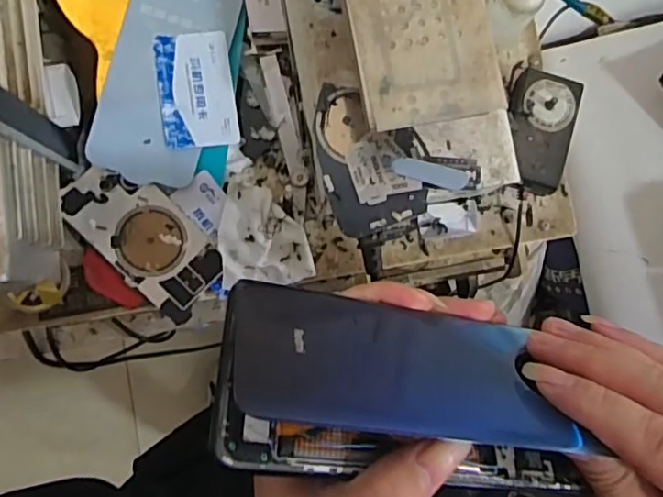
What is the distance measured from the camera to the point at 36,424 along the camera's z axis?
152.5 cm

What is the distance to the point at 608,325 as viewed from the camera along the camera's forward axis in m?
0.277

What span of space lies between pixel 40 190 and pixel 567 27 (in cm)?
89.3

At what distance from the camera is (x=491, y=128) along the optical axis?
38.8cm

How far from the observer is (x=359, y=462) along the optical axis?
0.694 feet

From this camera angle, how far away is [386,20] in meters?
0.338

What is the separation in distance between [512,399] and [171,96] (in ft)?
1.092

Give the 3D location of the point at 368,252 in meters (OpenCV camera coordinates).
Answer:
(0.026, 0.003, 0.410)

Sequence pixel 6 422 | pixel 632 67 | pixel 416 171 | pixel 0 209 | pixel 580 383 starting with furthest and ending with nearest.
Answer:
pixel 6 422 → pixel 632 67 → pixel 416 171 → pixel 0 209 → pixel 580 383

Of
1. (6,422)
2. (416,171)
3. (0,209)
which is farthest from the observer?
(6,422)

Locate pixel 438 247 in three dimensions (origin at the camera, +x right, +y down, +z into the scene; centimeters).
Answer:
(8.7, -0.1, 46.0)

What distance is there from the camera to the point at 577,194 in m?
0.979

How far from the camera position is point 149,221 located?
0.450 meters

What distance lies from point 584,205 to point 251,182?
2.386ft

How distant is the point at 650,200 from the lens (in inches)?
37.03

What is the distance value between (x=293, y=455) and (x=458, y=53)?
245mm

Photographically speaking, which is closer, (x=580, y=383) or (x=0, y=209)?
(x=580, y=383)

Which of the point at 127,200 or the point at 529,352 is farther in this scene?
the point at 127,200

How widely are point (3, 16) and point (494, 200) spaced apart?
14.19 inches

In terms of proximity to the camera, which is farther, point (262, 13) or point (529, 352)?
point (262, 13)

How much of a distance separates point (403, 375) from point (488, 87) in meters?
0.188

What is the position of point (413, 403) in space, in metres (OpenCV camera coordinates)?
(0.033, 0.063, 0.233)

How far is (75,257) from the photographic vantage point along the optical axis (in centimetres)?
45.6
